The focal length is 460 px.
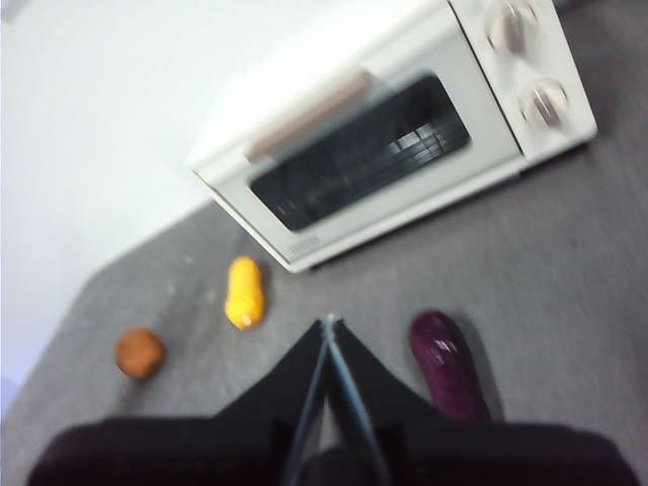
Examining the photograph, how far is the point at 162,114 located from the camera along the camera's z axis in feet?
2.900

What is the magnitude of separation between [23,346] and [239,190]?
120.4cm

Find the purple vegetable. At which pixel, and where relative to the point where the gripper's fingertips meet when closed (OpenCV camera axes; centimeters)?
(448, 366), offset (8.3, 6.0, 20.8)

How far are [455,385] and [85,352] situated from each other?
0.740 metres

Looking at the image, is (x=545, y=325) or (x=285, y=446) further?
(x=545, y=325)

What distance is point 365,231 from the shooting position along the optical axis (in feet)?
1.674

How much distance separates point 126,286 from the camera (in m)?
0.935

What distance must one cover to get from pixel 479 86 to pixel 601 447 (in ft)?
1.254

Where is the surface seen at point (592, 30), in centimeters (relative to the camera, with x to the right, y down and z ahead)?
(32.6, -26.4, 57.2)

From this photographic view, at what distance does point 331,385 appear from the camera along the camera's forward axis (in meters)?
0.114

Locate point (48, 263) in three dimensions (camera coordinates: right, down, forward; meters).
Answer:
(-0.700, 0.055, 1.131)

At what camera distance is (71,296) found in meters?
1.200

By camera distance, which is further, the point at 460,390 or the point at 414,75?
the point at 414,75

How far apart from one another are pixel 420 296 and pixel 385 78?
8.00 inches

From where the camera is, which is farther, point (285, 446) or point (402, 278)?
point (402, 278)

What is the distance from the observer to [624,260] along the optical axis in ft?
1.136

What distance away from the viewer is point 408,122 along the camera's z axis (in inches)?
16.49

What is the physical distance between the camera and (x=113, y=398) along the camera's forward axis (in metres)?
0.657

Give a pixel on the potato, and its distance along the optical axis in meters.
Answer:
[140,352], 0.622 meters
